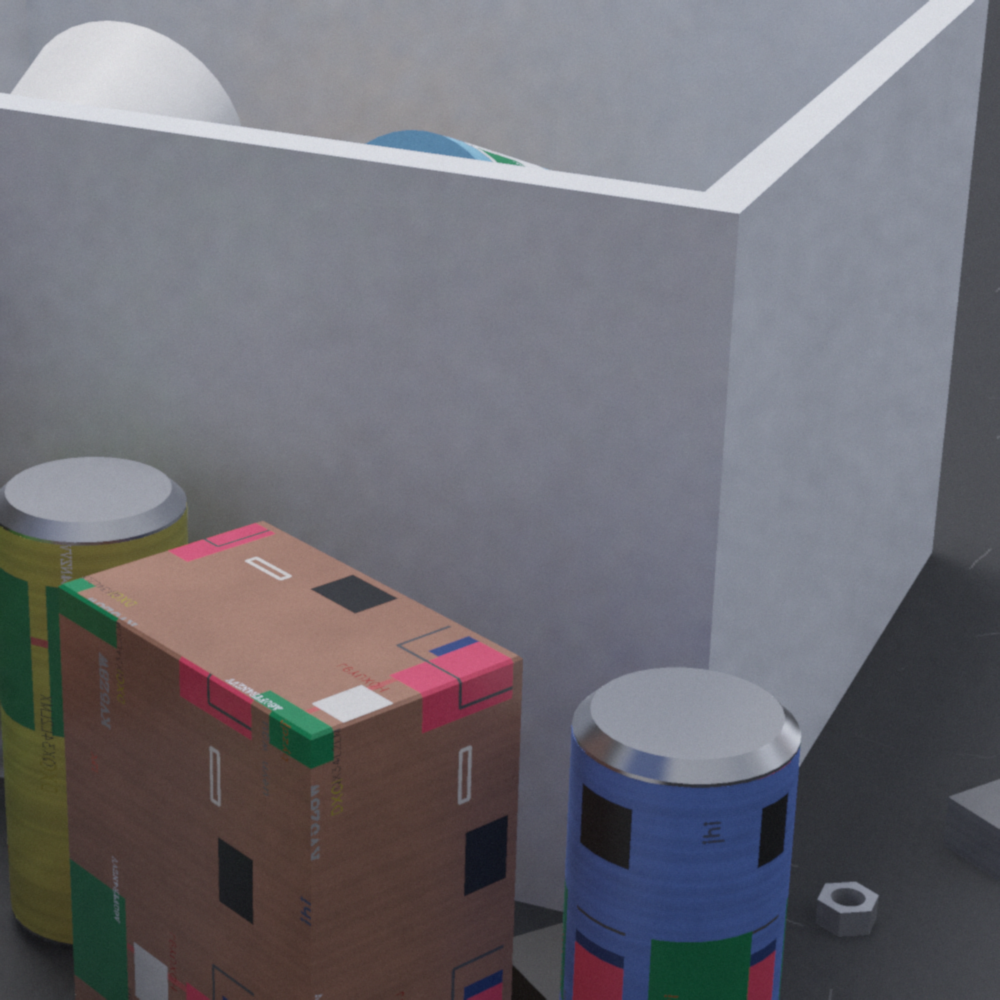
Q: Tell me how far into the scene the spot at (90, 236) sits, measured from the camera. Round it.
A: 30 inches
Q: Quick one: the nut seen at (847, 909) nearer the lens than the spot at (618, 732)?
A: no
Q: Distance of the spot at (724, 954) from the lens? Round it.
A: 24 inches
